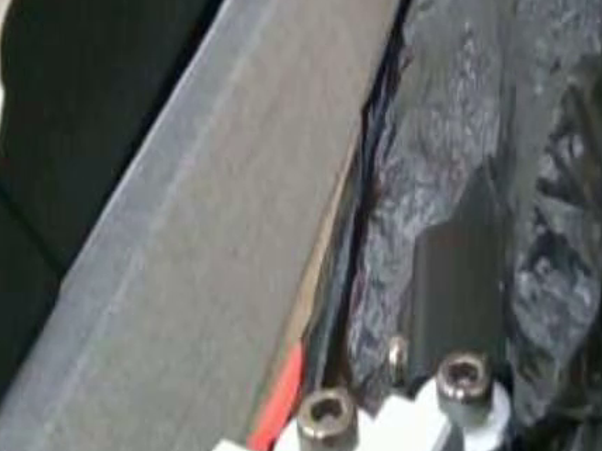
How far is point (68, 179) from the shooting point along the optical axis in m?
0.47

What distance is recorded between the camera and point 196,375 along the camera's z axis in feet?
1.74

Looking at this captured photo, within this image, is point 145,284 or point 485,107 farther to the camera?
point 145,284

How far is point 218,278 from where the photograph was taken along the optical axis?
55.0cm

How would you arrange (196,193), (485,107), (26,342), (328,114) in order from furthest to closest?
(328,114) → (196,193) → (26,342) → (485,107)

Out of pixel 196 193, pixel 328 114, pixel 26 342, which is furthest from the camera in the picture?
pixel 328 114

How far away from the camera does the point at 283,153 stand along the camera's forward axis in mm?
626

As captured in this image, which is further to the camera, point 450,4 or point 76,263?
point 76,263

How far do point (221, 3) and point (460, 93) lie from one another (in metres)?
0.51

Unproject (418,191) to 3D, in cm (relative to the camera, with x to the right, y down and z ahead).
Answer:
(2.1, -0.4, 12.0)

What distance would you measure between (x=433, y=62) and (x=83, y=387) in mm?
367

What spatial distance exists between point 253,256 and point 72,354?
17.4 cm

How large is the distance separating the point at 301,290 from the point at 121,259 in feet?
0.68

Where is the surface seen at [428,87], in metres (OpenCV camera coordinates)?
(0.024, -0.019, 0.126)

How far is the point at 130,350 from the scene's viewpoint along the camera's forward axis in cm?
47.6

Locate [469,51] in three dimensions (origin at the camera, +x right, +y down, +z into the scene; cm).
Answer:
(3.1, -2.4, 12.4)

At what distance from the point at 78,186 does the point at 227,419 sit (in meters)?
0.18

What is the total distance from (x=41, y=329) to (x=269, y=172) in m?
0.21

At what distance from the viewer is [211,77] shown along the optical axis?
564mm

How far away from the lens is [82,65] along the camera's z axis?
47.6cm

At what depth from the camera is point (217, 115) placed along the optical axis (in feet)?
1.81

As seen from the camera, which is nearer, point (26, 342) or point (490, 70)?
point (490, 70)

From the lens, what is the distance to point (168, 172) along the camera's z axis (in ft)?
1.70
